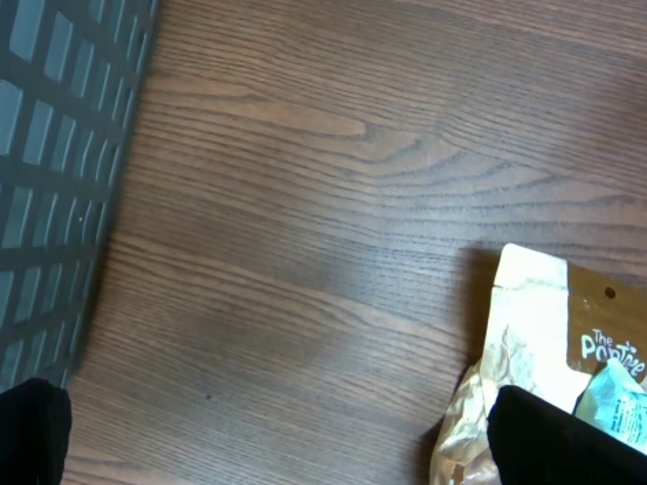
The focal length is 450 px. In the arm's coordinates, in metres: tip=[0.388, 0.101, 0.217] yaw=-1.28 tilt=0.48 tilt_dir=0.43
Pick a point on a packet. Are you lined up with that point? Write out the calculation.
Packet: at (572, 319)
Where the gripper would land: (294, 300)
Gap right in the image ≈ 0.165 m
Gap up in the image ≈ -0.003 m
Image right, in the arm's axes = (cos(yaw), sin(yaw)) = (cos(-1.28), sin(-1.28)) = (0.287, -0.958)
Image up, in the arm's axes = (-sin(yaw), cos(yaw)) = (0.958, 0.287)
Move = gap right * image right + gap up * image up = 0.165 * (0.287, -0.958) + (-0.003) * (0.958, 0.287) = (0.044, -0.159) m
Target = tip + move = (0.388, 0.101) + (0.044, -0.159) = (0.432, -0.058) m
Length of the move = sqrt(0.044^2 + (-0.159)^2) = 0.165 m
Lined up (within 0.02 m)? 0.165 >= 0.02, so no
